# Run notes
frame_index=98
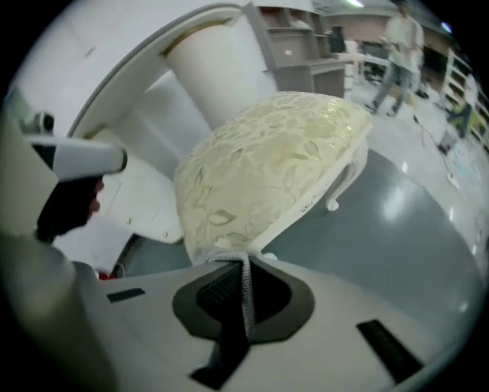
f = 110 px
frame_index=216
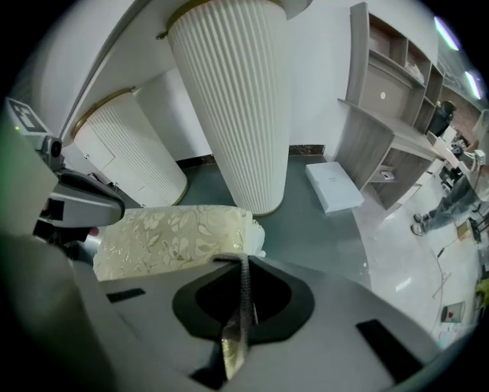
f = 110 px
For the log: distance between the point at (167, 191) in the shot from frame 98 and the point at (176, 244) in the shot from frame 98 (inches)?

The 3D distance between the point at (167, 191) in the shot from frame 98 and the point at (176, 244) in the shot from frame 98 comes to 14.3 inches.

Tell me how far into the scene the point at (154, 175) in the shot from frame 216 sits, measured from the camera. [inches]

The distance from the camera to the point at (154, 175) in the shot from frame 216 is 21.7 inches.

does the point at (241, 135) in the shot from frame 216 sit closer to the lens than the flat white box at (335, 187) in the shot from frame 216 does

yes

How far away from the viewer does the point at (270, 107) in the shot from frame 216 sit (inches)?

The distance between the camera and the point at (270, 107) in the shot from frame 216 comes out to 8.2 inches.

